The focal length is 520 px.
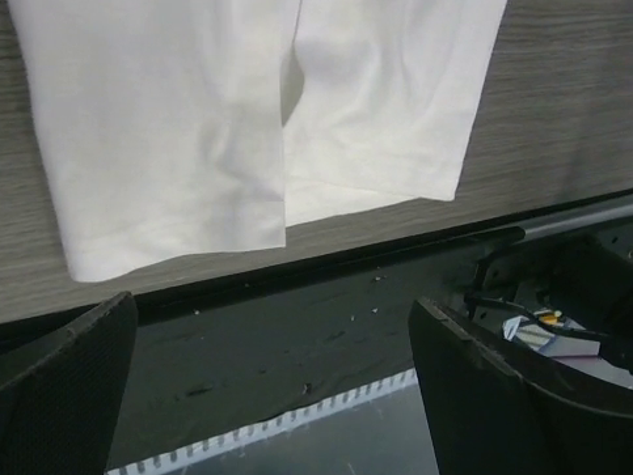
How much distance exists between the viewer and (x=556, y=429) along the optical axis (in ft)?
0.25

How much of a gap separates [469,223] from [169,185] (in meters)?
0.21

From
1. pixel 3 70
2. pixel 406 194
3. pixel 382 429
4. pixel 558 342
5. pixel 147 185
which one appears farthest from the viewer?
pixel 558 342

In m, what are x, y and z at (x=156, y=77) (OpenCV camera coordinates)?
(-0.068, -0.068, 0.215)

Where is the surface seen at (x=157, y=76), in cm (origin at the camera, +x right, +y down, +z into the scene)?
(-6.7, -6.8, 21.5)

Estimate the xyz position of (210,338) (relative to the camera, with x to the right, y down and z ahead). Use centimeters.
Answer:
(-6.2, 5.9, 29.6)

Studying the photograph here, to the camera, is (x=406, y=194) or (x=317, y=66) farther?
(x=406, y=194)

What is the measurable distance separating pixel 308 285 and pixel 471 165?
13.0 centimetres

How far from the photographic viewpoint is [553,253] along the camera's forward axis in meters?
0.41

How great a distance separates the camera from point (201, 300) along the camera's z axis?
0.28m

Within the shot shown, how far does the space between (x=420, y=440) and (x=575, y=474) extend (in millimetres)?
439

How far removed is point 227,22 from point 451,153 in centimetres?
15.0

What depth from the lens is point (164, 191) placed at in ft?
0.77

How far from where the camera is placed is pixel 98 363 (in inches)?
4.55

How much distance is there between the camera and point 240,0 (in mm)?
217

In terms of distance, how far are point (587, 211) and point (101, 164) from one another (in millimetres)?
375

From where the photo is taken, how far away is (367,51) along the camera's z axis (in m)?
0.26

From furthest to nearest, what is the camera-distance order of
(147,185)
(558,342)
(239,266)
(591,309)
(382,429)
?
(558,342), (382,429), (591,309), (239,266), (147,185)

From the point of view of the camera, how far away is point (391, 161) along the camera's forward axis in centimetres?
29.2

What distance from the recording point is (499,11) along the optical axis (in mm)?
274

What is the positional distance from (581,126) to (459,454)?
12.75 inches

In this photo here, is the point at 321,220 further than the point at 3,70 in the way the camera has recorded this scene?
Yes

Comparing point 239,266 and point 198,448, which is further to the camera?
point 198,448
